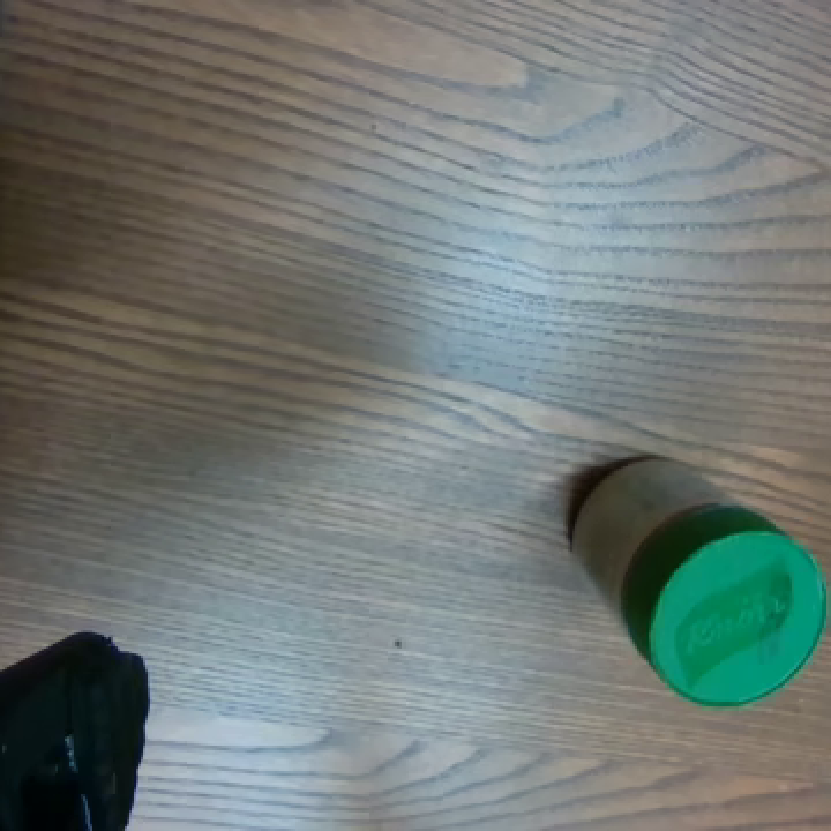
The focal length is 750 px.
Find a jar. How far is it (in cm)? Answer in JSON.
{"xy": [707, 578], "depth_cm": 24.5}
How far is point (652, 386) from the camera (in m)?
0.316
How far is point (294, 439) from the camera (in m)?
0.293
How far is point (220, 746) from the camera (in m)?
0.318
